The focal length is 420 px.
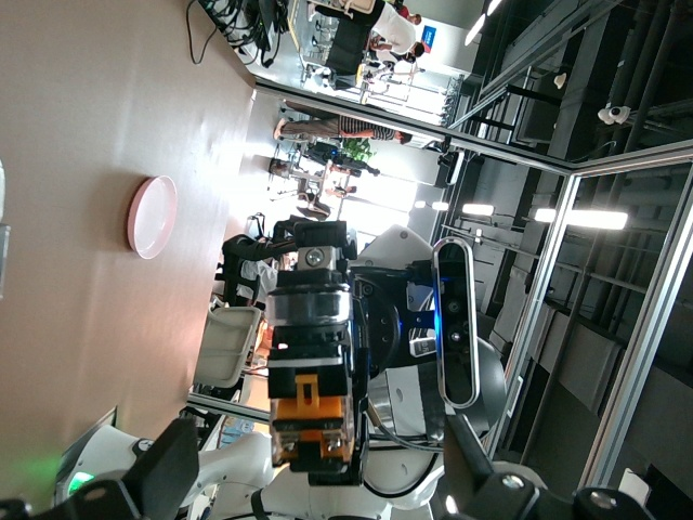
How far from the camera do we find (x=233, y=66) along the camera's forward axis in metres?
1.106

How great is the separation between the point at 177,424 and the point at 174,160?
2.925 ft

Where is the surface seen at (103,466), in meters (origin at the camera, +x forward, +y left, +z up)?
(0.867, 0.514, -0.420)

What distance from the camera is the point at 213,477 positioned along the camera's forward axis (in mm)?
909

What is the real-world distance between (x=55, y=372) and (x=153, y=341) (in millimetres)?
370

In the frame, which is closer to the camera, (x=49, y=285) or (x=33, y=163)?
(x=33, y=163)

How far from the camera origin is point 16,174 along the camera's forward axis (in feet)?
1.662

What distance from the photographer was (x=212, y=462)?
3.050ft

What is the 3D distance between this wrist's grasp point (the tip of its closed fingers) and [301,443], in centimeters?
4.2

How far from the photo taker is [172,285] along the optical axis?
110.1 centimetres

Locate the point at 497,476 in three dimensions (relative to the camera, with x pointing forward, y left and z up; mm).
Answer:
(108, -38, -55)

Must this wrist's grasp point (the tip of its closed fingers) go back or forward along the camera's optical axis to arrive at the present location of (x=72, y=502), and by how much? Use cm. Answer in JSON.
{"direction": "back", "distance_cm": 6.4}

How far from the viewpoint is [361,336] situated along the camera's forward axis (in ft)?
0.880

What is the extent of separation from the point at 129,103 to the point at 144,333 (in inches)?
21.33

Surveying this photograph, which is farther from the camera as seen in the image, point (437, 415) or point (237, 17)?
point (237, 17)

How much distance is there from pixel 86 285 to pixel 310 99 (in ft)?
2.905

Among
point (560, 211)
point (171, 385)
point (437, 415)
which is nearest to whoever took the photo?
point (437, 415)

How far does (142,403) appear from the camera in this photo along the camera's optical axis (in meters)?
1.109

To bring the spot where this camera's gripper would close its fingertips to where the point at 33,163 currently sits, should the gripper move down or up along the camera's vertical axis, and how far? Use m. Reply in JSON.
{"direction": "up", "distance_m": 0.191}

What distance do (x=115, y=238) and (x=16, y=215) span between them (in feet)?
0.798

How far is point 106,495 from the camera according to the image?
10.3cm

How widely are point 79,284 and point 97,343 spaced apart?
16.3 cm

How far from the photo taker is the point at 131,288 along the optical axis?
87.8 cm

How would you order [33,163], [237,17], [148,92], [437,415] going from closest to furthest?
1. [437,415]
2. [33,163]
3. [148,92]
4. [237,17]

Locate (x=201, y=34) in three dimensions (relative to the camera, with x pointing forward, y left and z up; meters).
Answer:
(0.885, 0.315, 0.490)

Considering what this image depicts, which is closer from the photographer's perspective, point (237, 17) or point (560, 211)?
point (237, 17)

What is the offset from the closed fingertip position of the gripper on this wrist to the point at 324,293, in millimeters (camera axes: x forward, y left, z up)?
(39, 2, 49)
